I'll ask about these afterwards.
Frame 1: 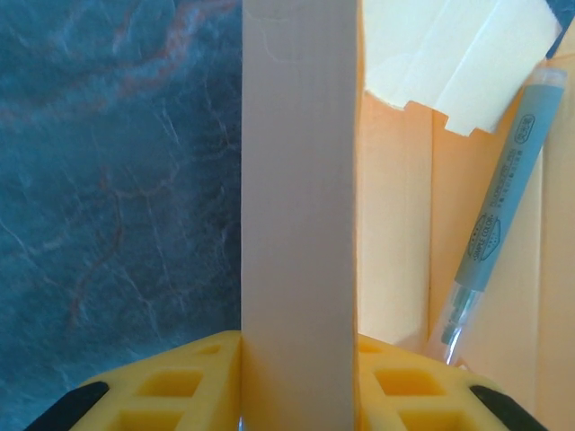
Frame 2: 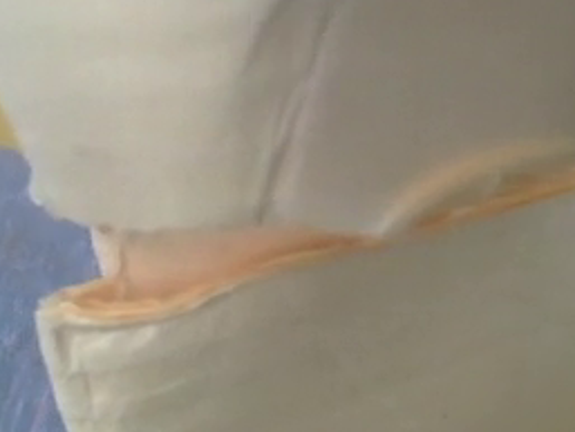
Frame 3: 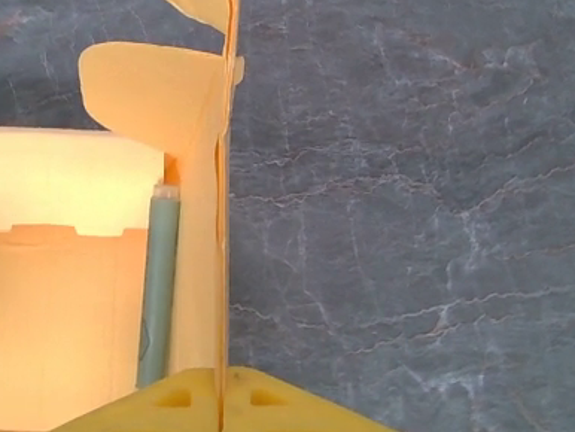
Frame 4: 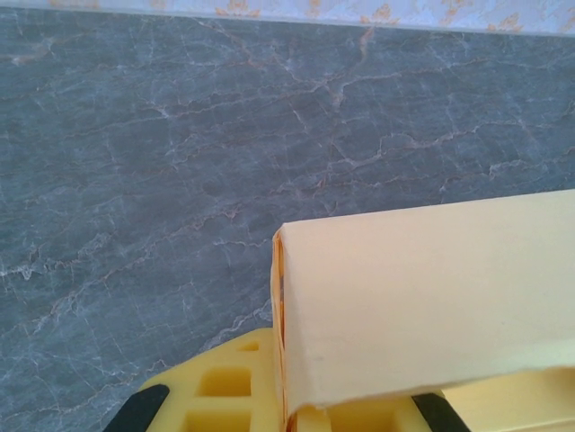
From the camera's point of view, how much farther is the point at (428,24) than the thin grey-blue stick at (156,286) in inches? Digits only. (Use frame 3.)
2.2
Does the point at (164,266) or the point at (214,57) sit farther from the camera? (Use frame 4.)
point at (214,57)
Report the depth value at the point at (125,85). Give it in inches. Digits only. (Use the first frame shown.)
4.0
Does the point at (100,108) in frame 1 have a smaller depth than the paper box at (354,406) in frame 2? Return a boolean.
false
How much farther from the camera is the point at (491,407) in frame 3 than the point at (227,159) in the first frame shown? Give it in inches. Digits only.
6.0
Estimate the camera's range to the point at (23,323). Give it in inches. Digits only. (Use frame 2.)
14.9
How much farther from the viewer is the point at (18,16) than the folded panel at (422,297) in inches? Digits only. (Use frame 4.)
8.5
